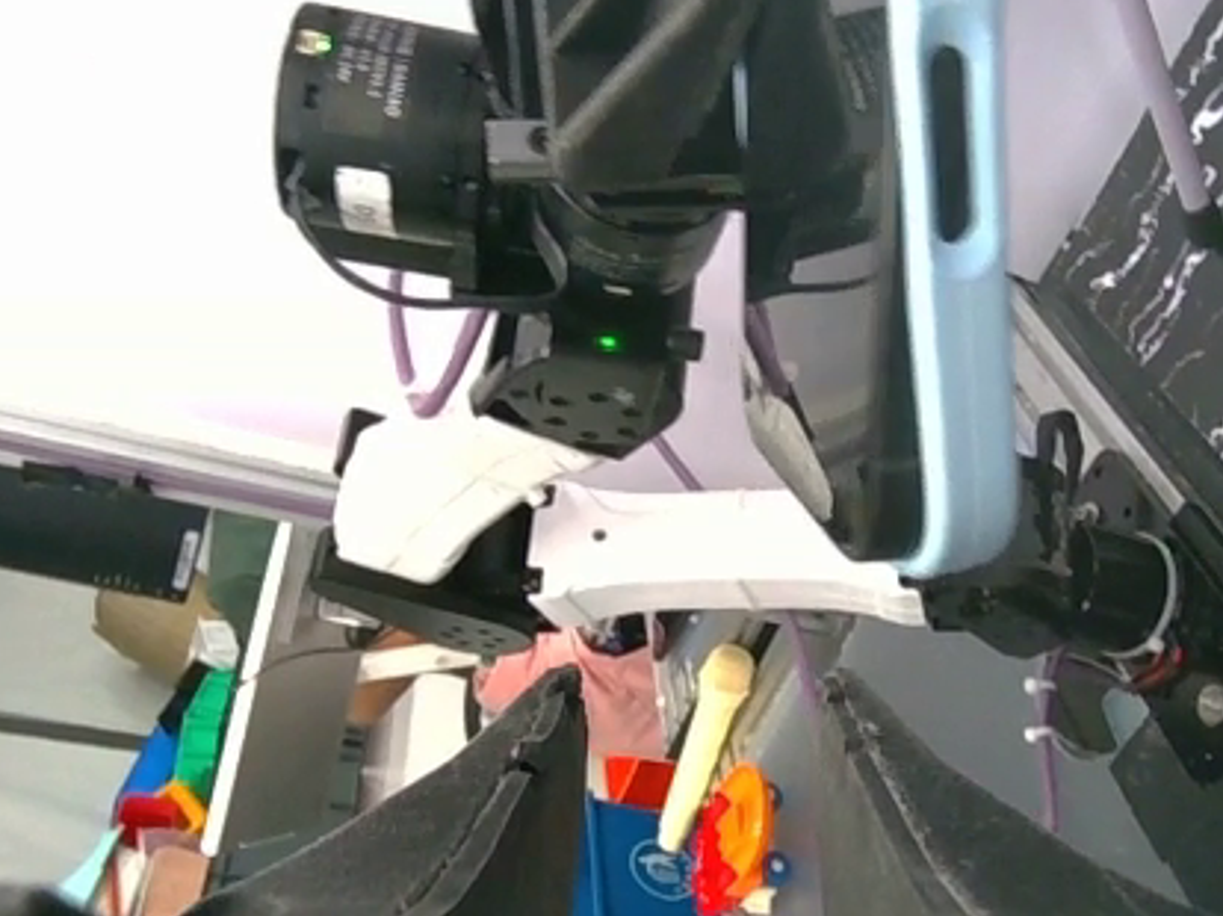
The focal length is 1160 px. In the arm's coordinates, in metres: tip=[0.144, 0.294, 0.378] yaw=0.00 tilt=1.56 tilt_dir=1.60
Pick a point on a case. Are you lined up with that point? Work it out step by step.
Case: pixel (952, 172)
Spot straight below the gripper: right of the picture
Offset right in the picture: about 0.056 m, after correcting for the viewing angle (in raw pixels, the point is left of the landing spot)
Offset up in the picture: about 0.043 m
Picture right, in the arm's axes = (cos(yaw), sin(yaw)) = (cos(0.00), sin(0.00)) = (1.000, 0.000)
Picture up, in the arm's axes = (-sin(yaw), cos(yaw)) = (0.000, 1.000)
Move = offset right * picture right + offset up * picture up = 0.056 * (1.000, 0.000) + 0.043 * (0.000, 1.000) = (0.056, 0.043) m
New position = tip + move = (0.144, 0.294) + (0.056, 0.043) = (0.200, 0.337) m
Distance to move = sqrt(0.056^2 + 0.043^2) = 0.071 m
Lined up (within 0.02 m)? 0.071 >= 0.02, so no
